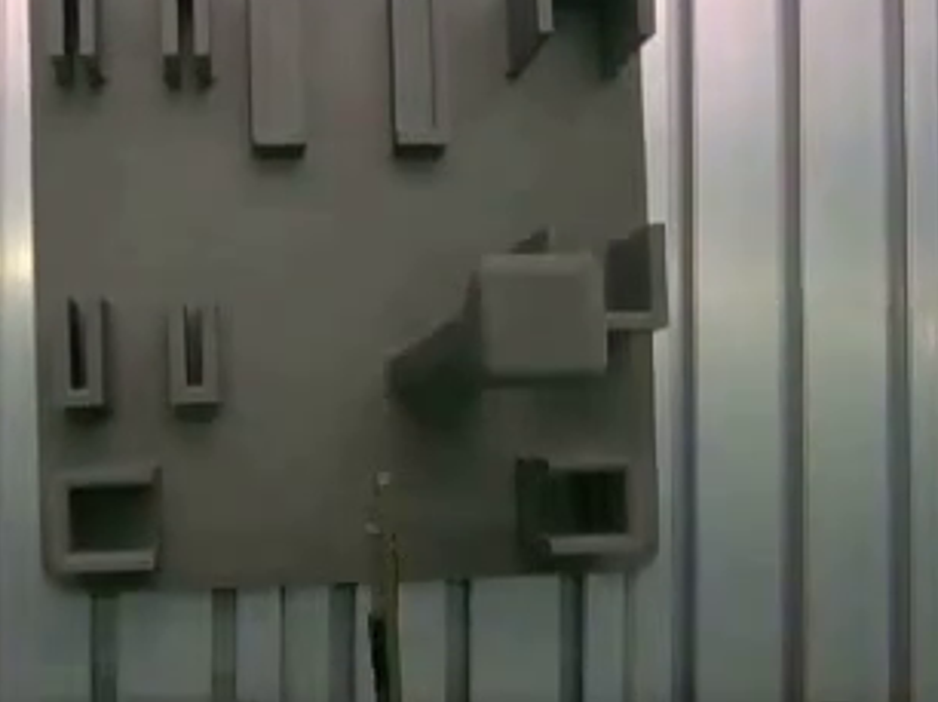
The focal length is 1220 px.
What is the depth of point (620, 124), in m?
0.417
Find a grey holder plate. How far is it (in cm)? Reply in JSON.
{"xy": [329, 157], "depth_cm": 40.6}
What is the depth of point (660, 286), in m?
0.376
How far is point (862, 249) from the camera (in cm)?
43.0
